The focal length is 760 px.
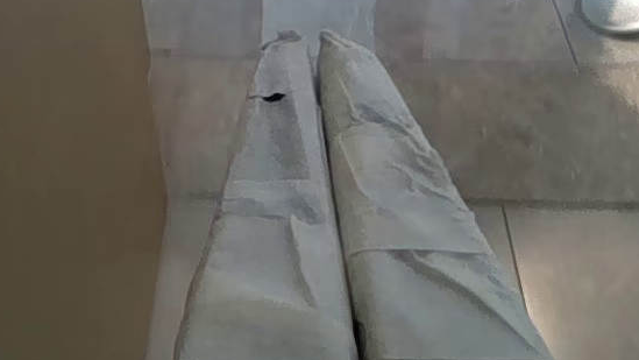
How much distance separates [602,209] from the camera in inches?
37.51

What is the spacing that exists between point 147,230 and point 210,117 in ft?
0.828

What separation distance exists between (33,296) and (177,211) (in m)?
0.480

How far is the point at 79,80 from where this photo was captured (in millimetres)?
514

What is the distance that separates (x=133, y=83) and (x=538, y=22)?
0.706 m

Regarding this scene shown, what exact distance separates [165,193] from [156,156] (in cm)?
7.6

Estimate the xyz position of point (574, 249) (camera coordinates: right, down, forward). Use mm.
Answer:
(287, 77, 912)

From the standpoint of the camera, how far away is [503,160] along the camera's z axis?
0.991 meters

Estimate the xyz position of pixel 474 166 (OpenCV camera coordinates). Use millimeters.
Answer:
(191, -20, 983)

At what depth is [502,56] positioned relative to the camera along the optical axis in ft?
3.645

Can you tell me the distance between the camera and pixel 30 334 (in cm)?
43.0

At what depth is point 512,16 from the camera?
3.837ft

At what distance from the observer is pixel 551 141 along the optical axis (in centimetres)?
101.5

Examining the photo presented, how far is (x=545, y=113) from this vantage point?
41.14 inches

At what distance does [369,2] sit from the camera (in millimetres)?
1175

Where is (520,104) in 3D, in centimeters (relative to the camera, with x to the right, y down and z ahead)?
(26.9, -10.5, 105.5)
